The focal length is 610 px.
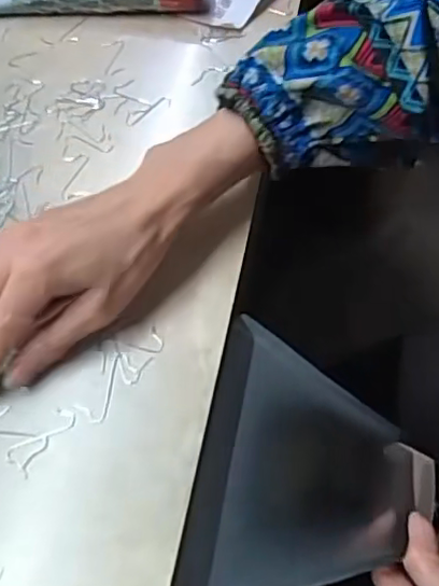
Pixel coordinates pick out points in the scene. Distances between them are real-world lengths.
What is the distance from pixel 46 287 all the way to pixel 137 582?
0.14 metres

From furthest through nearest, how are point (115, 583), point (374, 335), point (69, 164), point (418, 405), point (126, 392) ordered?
1. point (374, 335)
2. point (418, 405)
3. point (69, 164)
4. point (126, 392)
5. point (115, 583)

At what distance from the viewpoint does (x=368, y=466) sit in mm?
421

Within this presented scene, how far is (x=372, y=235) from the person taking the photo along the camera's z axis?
1124 mm

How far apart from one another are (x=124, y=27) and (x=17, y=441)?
1.003ft

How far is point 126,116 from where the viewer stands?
43.8 cm

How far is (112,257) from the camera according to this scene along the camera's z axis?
33.8 centimetres

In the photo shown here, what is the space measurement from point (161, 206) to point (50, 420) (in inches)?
5.00

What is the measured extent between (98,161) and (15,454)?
183mm

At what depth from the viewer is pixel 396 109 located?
311 millimetres

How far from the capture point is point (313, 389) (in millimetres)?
400

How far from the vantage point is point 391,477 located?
425 mm

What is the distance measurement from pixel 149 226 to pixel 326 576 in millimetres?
215

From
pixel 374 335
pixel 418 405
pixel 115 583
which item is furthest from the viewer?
pixel 374 335

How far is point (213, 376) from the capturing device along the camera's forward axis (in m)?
0.36

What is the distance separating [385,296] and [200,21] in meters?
0.79

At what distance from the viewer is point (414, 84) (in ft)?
1.00

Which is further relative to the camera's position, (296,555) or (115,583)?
(296,555)

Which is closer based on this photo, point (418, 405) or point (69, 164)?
point (69, 164)

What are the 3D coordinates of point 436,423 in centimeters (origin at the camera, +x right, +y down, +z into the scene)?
(17.4, 10.1, 49.9)

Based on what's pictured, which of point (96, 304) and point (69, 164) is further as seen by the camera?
point (69, 164)

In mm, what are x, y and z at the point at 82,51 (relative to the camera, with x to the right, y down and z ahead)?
(-107, -189, 470)

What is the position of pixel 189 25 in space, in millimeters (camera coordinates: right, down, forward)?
(-25, -212, 463)
